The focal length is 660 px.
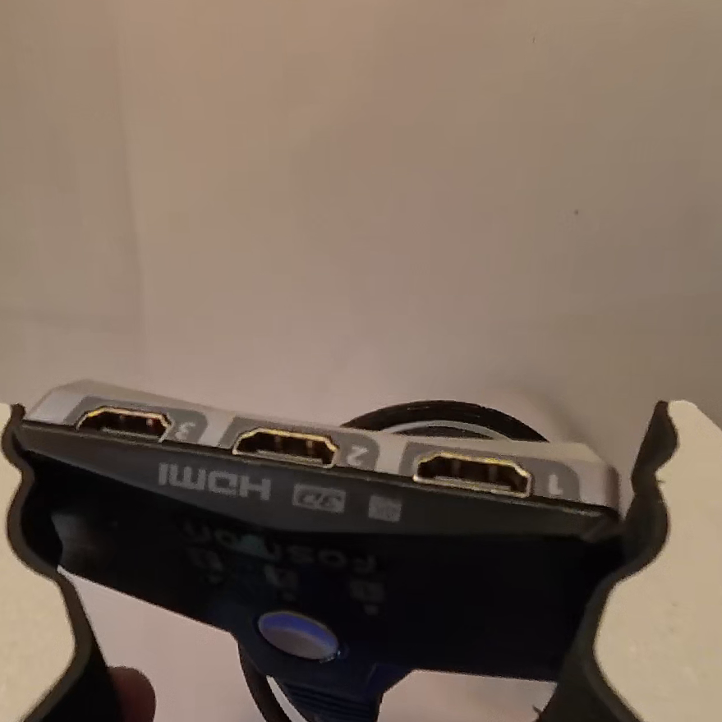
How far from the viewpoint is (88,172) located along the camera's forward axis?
328mm

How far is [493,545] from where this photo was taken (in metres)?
0.084

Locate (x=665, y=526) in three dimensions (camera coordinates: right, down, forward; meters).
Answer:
(0.040, 0.023, 0.088)

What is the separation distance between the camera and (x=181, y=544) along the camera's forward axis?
0.098m

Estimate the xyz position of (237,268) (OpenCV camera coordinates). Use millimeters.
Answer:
(-54, -38, 291)

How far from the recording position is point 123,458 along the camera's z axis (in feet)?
0.311

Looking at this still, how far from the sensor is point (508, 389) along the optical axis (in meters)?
0.241

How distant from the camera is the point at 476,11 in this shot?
0.246m

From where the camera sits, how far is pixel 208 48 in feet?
0.969

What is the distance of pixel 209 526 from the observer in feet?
0.308

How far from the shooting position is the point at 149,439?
0.315 feet
